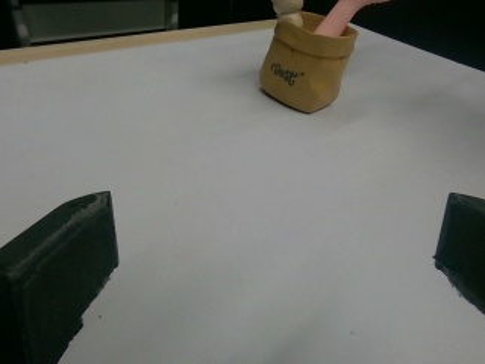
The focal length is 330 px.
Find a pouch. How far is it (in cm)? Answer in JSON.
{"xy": [308, 67], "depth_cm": 30.6}
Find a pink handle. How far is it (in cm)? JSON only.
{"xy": [338, 18], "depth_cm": 31.8}
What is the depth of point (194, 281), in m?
0.17
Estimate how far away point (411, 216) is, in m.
0.24
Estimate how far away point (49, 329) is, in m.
0.06
